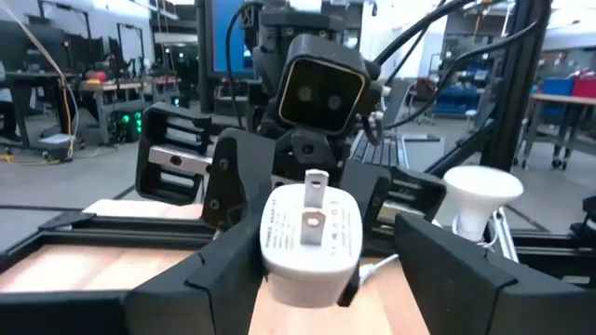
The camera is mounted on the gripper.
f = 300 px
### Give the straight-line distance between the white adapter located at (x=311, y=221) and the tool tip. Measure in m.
0.024

